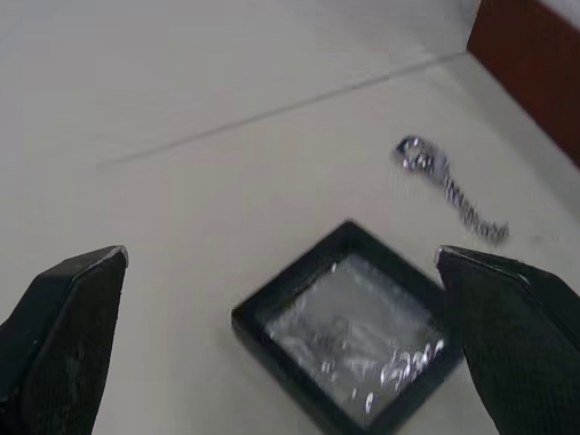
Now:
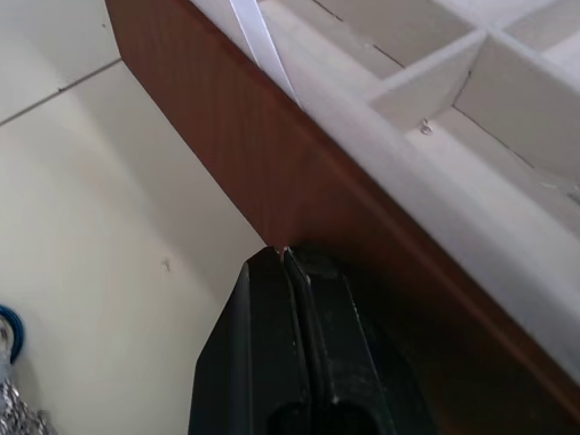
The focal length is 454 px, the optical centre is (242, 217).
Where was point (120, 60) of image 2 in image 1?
[468, 53]
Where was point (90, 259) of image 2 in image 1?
[468, 135]
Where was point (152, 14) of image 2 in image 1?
[541, 22]
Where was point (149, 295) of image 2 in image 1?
[503, 153]
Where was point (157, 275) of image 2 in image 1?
[506, 147]
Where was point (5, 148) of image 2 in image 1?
[409, 83]
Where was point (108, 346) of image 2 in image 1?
[484, 167]
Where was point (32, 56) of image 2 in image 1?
[416, 44]
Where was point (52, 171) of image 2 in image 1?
[439, 97]
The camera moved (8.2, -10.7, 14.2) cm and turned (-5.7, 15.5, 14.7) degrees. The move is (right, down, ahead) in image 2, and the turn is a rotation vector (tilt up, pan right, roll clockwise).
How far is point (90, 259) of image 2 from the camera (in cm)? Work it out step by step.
In image 1: (468, 135)
Lens distortion: small
Without the rotation = (468, 135) rotated by (5.7, -15.5, -14.7) degrees = (304, 60)
Shift in x = 304 − 90 = 214 px
Pixels from centre = 304 − 242 = 62 px
Depth = (focal length × move right − pixels from centre × move ahead) / shift = (454 × 8.2 − 62 × 14.2) / 214 = (3722.8 − 880.4) / 214 = 2842.4 / 214 = 13.3 cm
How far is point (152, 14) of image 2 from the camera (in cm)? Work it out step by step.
In image 1: (541, 22)
Lens distortion: small
Without the rotation = (541, 22) rotated by (5.7, -15.5, -14.7) degrees = (342, -59)
Shift in x = 342 − 152 = 190 px
Pixels from centre = 342 − 242 = 100 px
Depth = (focal length × move right − pixels from centre × move ahead) / shift = (454 × 8.2 − 100 × 14.2) / 190 = (3722.8 − 1420) / 190 = 2302.8 / 190 = 12.1 cm
